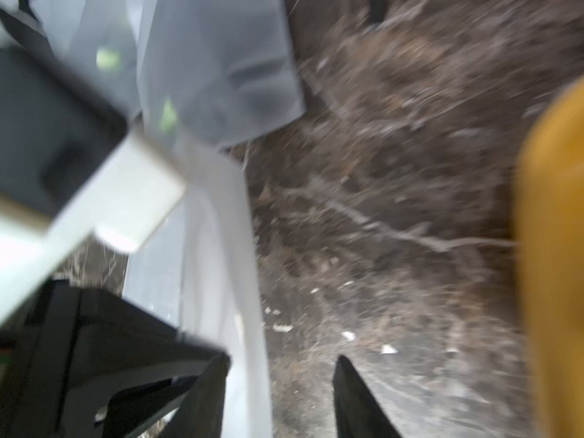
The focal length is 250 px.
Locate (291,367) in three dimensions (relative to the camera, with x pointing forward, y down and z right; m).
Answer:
(0.207, 0.118, -0.001)

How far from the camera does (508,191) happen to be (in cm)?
16.4

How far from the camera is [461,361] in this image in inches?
6.31

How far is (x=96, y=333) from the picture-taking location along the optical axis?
0.086m

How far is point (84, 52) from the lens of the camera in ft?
1.153

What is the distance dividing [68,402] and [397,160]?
0.218 meters

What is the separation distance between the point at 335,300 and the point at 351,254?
0.037 metres

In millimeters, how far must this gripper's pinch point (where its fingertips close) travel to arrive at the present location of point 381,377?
120

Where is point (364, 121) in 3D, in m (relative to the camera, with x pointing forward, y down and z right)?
(0.212, -0.076, 0.060)

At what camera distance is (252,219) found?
0.812 ft

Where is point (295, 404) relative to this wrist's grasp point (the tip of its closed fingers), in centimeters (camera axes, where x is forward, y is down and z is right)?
(10.6, 9.1, 0.8)

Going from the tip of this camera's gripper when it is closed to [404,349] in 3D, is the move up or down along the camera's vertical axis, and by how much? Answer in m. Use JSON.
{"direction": "down", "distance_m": 0.032}

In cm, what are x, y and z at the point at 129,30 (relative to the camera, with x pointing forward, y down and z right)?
(33.8, -24.8, -23.0)

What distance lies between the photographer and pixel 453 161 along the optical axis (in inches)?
7.07

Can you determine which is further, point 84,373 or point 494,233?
point 494,233

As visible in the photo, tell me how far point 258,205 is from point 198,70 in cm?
13.4

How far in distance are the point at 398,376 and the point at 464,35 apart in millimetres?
232

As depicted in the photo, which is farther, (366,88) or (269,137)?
(269,137)

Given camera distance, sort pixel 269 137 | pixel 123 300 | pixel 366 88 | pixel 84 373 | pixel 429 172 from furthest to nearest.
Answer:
pixel 269 137, pixel 366 88, pixel 429 172, pixel 123 300, pixel 84 373

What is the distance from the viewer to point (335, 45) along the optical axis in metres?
0.235

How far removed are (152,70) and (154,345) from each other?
0.899ft

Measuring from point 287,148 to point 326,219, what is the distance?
0.256 feet

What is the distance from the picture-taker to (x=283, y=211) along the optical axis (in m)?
0.234

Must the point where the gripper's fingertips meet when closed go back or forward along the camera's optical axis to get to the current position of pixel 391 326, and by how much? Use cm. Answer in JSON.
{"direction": "forward", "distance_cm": 8.6}

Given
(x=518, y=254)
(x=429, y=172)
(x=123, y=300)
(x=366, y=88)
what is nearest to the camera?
(x=123, y=300)

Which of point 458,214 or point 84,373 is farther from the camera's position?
point 458,214

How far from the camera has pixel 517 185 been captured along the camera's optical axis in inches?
6.41
